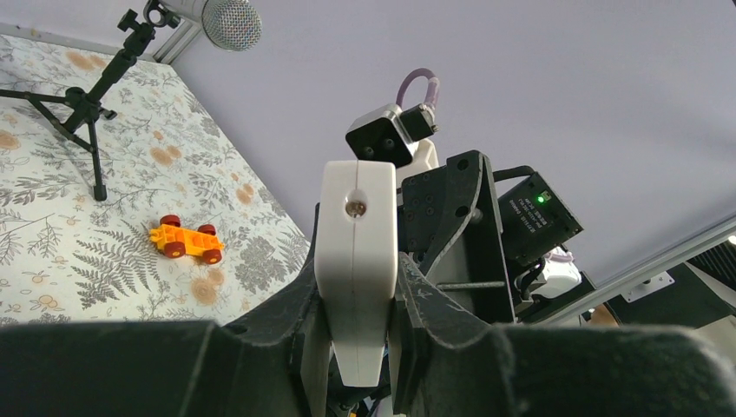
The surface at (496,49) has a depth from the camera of 0.754 m.
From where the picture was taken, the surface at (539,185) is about 0.274 m away.
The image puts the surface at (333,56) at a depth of 0.819 m.
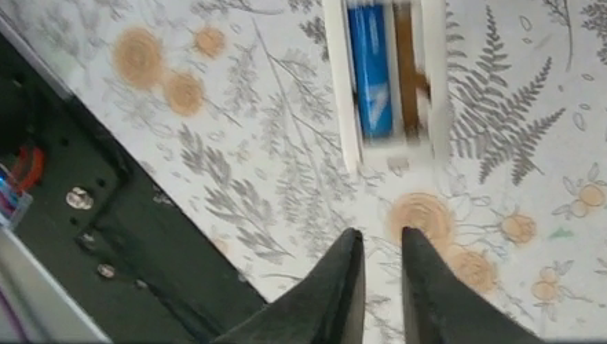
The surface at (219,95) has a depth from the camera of 0.389 m.
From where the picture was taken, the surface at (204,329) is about 0.427 m away.
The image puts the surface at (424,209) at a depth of 0.345 m.
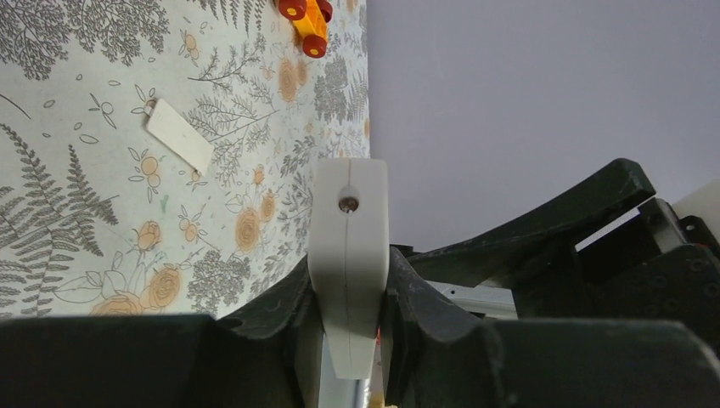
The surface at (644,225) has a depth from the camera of 0.176 m.
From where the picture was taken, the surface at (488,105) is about 0.722 m away.
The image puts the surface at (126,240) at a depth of 0.215 m.
